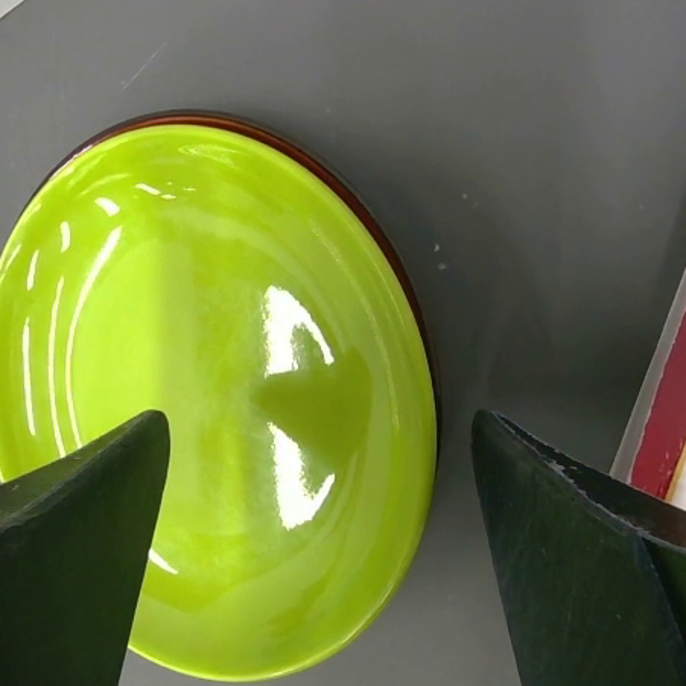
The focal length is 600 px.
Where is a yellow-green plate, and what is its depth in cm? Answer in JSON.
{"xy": [206, 391], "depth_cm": 17.4}
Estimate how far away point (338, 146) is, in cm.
16.6
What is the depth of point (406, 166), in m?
0.16
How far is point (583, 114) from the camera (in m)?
0.14
